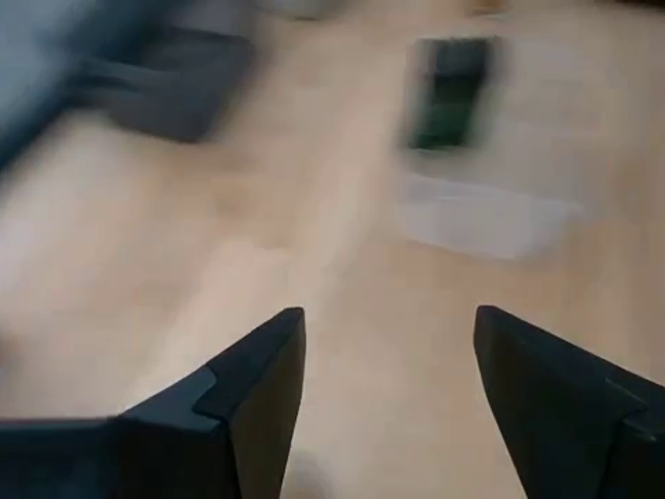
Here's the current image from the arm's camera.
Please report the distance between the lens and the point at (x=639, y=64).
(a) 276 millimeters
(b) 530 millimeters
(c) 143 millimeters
b
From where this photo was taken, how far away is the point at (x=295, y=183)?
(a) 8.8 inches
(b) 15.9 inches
b
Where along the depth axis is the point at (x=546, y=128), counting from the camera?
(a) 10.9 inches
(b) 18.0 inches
b
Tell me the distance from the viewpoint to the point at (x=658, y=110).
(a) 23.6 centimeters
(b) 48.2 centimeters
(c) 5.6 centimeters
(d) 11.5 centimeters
b
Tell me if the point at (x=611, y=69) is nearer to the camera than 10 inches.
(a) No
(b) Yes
a
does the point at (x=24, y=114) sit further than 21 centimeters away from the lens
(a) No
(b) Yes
b
